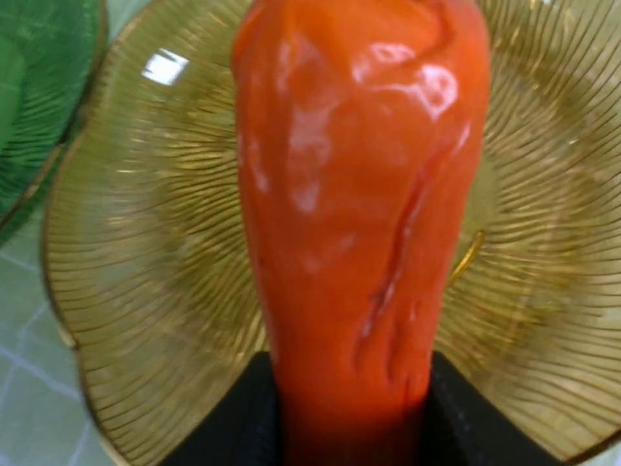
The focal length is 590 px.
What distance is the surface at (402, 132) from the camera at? I'd estimate 0.083 m.
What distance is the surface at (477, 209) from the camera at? I'd estimate 0.238 m.
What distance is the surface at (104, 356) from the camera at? I'd estimate 0.226 m.
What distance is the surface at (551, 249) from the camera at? I'd estimate 0.223 m.
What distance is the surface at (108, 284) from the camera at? I'd estimate 0.244 m.
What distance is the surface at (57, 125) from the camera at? I'd estimate 0.273 m.
